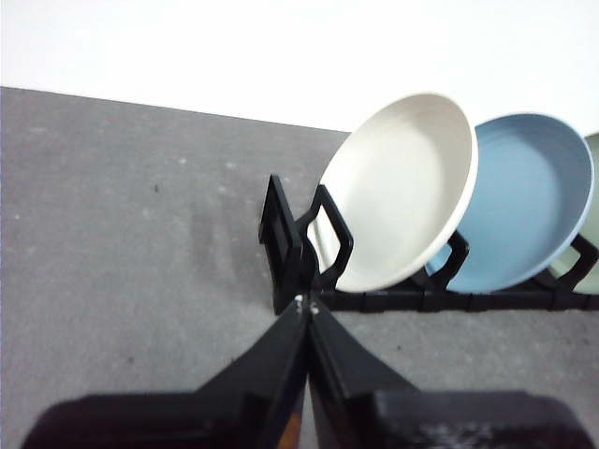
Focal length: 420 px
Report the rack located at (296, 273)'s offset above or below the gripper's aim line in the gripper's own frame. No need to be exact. Down: 9 cm
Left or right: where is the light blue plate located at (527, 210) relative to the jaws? Right
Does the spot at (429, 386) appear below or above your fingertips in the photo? Below
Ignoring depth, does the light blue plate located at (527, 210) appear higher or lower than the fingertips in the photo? Higher
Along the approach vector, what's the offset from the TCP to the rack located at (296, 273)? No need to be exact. Approximately 21 cm
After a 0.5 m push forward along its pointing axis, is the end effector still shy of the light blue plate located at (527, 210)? No
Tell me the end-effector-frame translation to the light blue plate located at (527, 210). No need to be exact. Right: 22 cm; down: 6 cm; forward: 28 cm
